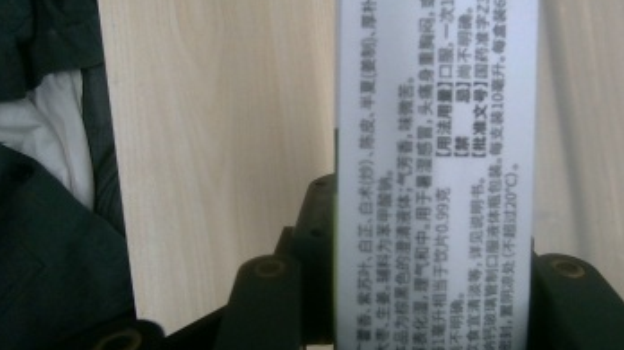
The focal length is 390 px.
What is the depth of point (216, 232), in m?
0.259
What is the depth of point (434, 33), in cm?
6.0
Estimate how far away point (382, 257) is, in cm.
6.2
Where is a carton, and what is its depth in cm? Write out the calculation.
Location: (436, 124)
Edge pixels: (338, 176), (533, 178)
Apparent size = √((533 − 338)² + (178 − 176)²) = 195 px
Actual size ≈ 3.2 cm
Distance from the camera = focal length × actual size ÷ apparent size = 390 × 3.2 ÷ 195 = 6.4 cm
